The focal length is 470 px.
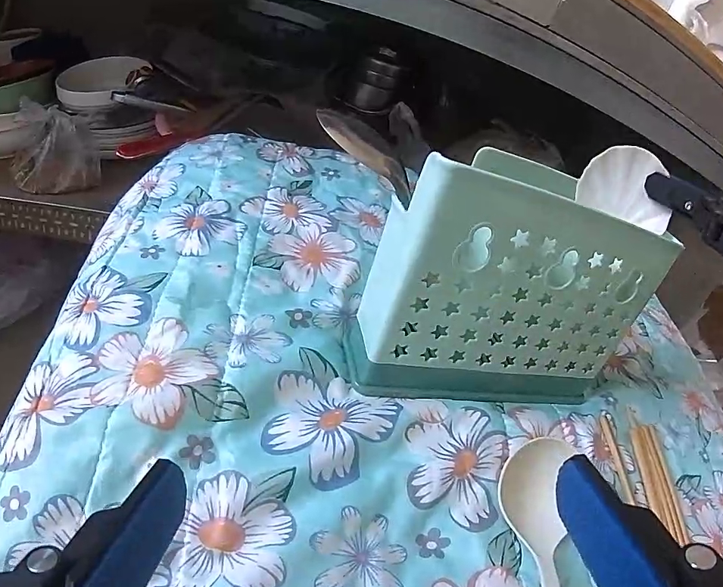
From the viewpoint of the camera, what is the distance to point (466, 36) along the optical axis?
36.8 cm

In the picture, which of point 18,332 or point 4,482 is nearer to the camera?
point 4,482

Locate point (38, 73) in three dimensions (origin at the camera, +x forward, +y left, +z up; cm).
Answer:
(49.8, 46.6, 33.1)

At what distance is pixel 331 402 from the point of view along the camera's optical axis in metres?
0.248

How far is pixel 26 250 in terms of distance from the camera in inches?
30.50

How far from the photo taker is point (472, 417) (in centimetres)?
26.9

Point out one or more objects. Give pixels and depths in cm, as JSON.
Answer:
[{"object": "mint green utensil holder", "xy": [510, 289], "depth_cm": 23.9}, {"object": "floral cloth", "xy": [248, 445], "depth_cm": 21.4}, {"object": "white ladle spoon", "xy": [543, 557], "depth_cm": 21.2}]

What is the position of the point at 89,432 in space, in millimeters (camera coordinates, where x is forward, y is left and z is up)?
(188, 131, -63)

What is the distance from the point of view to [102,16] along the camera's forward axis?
0.721m

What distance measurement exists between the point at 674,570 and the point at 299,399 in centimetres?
20.7

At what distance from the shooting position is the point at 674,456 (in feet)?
0.967

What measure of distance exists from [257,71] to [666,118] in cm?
60.7

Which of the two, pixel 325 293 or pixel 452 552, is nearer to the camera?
pixel 452 552

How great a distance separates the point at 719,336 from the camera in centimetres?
95.7

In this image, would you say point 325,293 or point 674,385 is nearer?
point 325,293

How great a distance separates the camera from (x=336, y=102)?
0.786m

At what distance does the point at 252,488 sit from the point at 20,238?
3.005 ft

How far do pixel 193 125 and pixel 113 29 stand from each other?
1.665 ft
